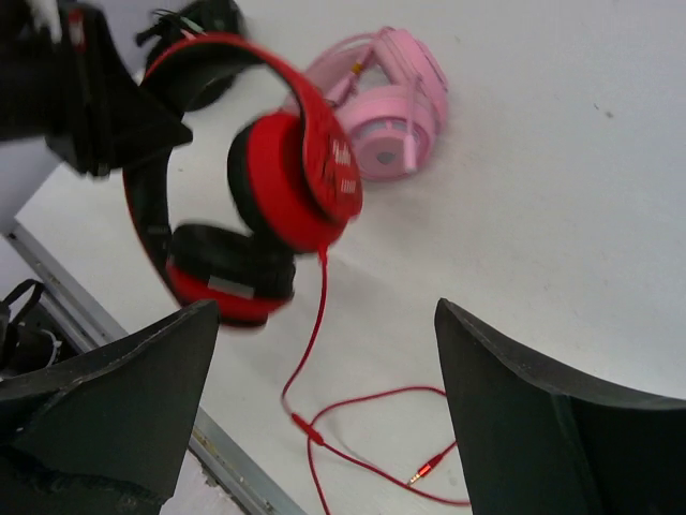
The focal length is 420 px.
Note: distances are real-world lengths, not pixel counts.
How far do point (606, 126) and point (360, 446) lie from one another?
1.297 ft

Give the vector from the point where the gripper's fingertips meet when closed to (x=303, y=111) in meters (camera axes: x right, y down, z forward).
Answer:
(-0.016, -0.102, 0.085)

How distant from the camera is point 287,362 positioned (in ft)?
1.417

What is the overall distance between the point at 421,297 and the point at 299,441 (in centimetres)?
18.1

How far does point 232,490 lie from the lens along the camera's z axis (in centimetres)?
39.9

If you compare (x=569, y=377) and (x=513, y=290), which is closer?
(x=569, y=377)

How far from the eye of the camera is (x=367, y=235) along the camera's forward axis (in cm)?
45.9

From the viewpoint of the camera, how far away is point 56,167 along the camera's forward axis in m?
0.714

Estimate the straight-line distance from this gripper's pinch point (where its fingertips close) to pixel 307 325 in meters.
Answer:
0.298

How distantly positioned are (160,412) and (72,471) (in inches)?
1.31

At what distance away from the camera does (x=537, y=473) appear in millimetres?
74

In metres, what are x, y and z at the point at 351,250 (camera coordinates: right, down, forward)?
(0.008, -0.015, 0.458)

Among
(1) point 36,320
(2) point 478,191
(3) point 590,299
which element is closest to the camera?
(3) point 590,299

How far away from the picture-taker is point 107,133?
263mm

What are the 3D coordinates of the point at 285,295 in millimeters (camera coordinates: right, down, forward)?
(-38, 21, 276)

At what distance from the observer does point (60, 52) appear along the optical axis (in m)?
0.222

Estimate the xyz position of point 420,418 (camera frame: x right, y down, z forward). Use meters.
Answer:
(0.069, 0.137, 0.371)

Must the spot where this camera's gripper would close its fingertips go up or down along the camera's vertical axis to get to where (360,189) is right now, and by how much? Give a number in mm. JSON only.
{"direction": "up", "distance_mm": 63}

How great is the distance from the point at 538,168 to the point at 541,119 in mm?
62

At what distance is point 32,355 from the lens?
0.493m

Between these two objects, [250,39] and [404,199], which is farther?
[250,39]

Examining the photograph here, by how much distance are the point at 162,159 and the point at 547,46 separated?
43.9 cm

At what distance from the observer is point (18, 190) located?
0.693 m

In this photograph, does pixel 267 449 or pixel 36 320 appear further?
pixel 36 320

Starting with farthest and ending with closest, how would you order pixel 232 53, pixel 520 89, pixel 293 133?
pixel 520 89
pixel 232 53
pixel 293 133

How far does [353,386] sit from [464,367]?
0.983 feet

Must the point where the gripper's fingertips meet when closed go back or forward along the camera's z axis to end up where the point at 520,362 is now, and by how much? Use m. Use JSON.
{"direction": "back", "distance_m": 0.059}
